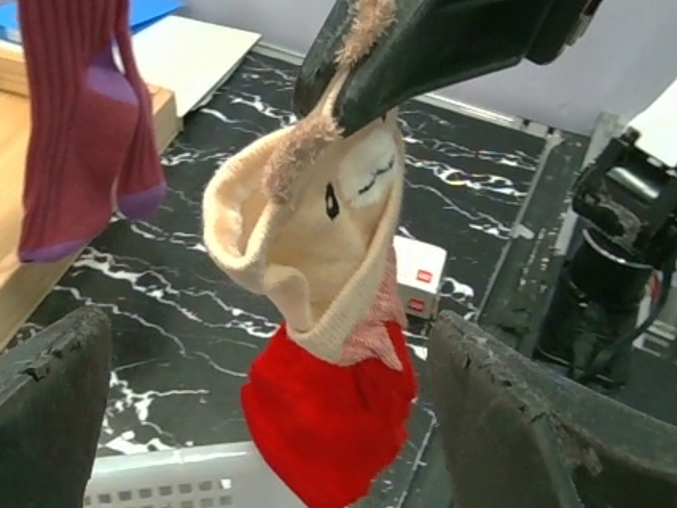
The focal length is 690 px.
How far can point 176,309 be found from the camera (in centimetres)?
55.7

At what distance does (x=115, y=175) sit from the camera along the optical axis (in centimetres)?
51.1

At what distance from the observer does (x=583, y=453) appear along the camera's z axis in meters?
0.08

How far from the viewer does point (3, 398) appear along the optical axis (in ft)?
0.29

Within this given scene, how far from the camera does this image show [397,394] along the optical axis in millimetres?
219

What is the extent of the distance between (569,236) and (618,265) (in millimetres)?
126

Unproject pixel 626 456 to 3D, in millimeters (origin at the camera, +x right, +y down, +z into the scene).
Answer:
(29, 20, 73)

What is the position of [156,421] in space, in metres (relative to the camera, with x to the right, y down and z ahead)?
(-0.130, 0.119, 0.484)

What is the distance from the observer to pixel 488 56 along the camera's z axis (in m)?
0.20

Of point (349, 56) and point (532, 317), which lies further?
point (532, 317)

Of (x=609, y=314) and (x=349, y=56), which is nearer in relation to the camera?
(x=349, y=56)

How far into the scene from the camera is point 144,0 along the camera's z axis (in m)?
0.92

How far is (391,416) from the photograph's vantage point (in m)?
0.22

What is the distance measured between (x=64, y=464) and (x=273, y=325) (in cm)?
44.6

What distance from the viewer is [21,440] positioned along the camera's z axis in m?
0.09

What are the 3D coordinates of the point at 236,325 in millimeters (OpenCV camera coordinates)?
(-83, 58, 552)

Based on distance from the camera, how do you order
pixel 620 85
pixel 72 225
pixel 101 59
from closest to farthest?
pixel 101 59 → pixel 72 225 → pixel 620 85

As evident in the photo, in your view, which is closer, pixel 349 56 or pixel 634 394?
pixel 349 56

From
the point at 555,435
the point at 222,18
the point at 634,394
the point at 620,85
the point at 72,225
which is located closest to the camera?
the point at 555,435

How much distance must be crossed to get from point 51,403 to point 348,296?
0.10m

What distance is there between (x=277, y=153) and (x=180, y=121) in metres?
0.60

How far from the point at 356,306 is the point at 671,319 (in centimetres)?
49.5

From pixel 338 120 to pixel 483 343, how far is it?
0.209 ft
